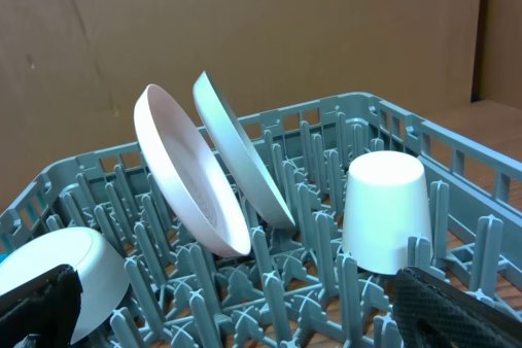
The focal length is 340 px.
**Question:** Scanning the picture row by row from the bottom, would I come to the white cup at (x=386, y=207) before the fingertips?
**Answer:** No.

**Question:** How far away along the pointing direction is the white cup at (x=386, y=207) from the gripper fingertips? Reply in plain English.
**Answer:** Only counting the approach direction, the white cup at (x=386, y=207) is forward of the fingertip plane by 5.8 inches.

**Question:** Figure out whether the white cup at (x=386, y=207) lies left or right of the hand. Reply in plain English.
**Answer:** To reach the white cup at (x=386, y=207), the hand has to go right.

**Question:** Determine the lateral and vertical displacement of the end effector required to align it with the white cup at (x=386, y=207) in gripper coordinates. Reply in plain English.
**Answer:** To line the gripper up with the white cup at (x=386, y=207) in its own frame, it should move 4.5 inches right and 2.6 inches down.

